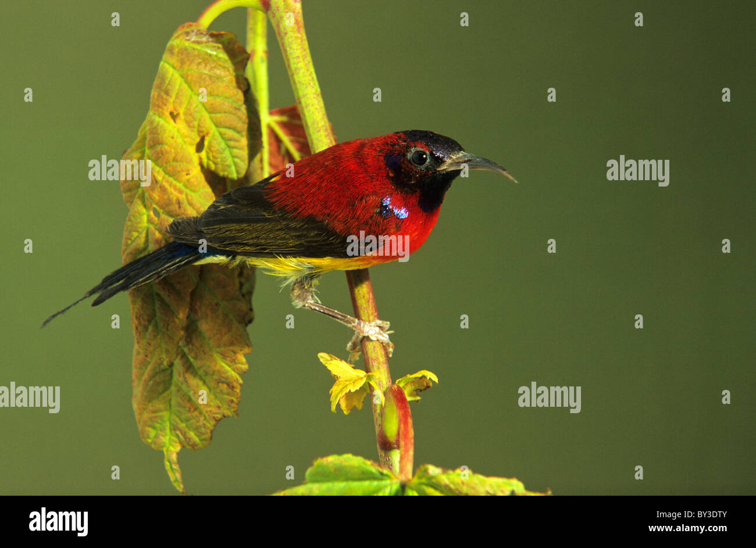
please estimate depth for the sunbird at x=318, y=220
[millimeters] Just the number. 257
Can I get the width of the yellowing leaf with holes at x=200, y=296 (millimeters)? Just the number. 32
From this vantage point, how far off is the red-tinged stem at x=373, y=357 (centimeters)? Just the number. 22.8
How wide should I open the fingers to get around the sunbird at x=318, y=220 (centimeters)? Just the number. 4.4
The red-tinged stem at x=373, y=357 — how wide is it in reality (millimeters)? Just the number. 5
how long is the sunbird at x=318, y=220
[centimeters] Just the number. 11.9
